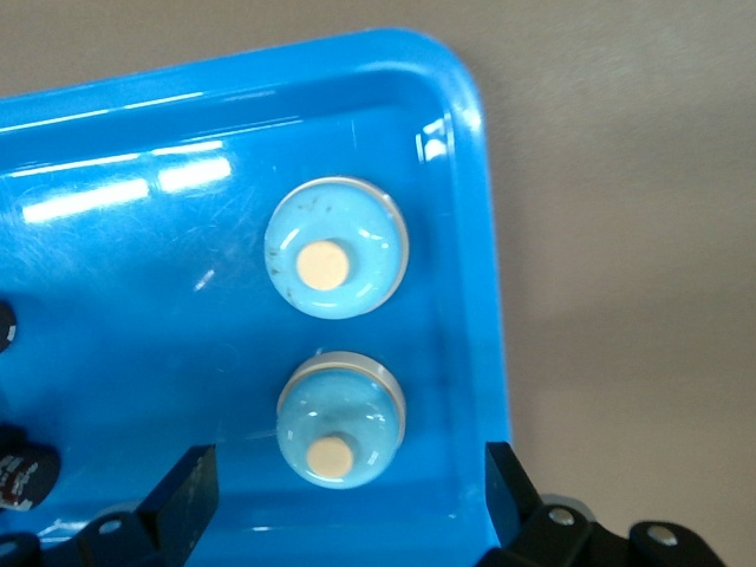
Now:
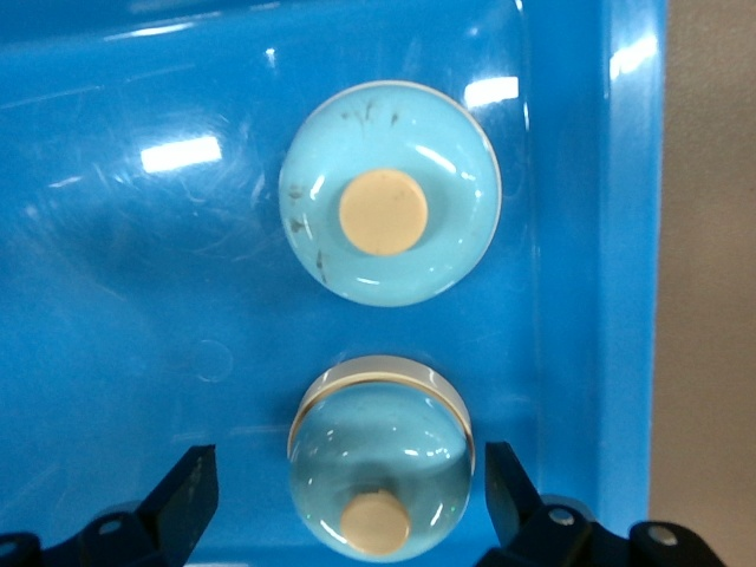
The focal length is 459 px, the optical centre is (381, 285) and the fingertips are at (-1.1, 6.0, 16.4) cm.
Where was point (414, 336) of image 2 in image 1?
[359, 337]
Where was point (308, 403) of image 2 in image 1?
[289, 383]
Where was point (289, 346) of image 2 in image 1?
[278, 346]
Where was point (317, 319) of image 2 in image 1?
[295, 327]
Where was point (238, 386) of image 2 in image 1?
[244, 375]
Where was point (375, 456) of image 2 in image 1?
[331, 416]
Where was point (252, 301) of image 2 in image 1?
[251, 316]
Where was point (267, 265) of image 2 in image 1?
[261, 292]
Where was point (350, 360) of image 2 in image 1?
[316, 355]
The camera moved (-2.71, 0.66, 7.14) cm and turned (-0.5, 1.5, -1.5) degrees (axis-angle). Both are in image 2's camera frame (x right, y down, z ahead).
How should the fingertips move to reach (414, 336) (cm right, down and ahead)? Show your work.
In image 1: (359, 337)
Lens distortion: small
Corrected for the turn = (359, 337) rotated by (0.5, -1.5, 1.5) degrees = (346, 332)
Parallax in x = 346 - 414 = -68 px
Pixels from centre = 346 - 381 = -35 px
Depth = (focal length · move right - pixels from centre · move ahead) / parallax = (459 · (-2.71) - (-35) · 7.14) / (-68) = (-1243.89 - (-249.9)) / (-68) = -993.99 / (-68) = 14.6 cm
Right of the camera = (x - centre x) · depth / focal length = (414 - 381) · 14.6 / 459 = 1.0 cm
Down from the camera = (y - centre y) · depth / focal length = (336 - 285) · 14.6 / 459 = 1.6 cm
From the fingertips = (right, down, depth) - fingertips = (1.0, 1.6, 14.6) - (-1.1, 6.0, 16.4) = (2.1, -4.4, -1.8) cm
Between the fingers? no
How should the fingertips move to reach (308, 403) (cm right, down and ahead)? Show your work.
In image 1: (289, 383)
Lens distortion: small
Corrected for the turn = (289, 383) rotated by (0.5, -1.5, 1.5) degrees = (274, 377)
Parallax in x = 274 - 308 = -34 px
Pixels from centre = 274 - 381 = -107 px
Depth = (focal length · move right - pixels from centre · move ahead) / parallax = (459 · (-2.71) - (-107) · 7.14) / (-34) = (-1243.89 - (-763.98)) / (-34) = -479.91 / (-34) = 14.1 cm
Right of the camera = (x - centre x) · depth / focal length = (308 - 381) · 14.1 / 459 = -2.2 cm
Down from the camera = (y - centre y) · depth / focal length = (403 - 285) · 14.1 / 459 = 3.6 cm
From the fingertips = (right, down, depth) - fingertips = (-2.2, 3.6, 14.1) - (-1.1, 6.0, 16.4) = (-1.1, -2.4, -2.3) cm
Between the fingers? no
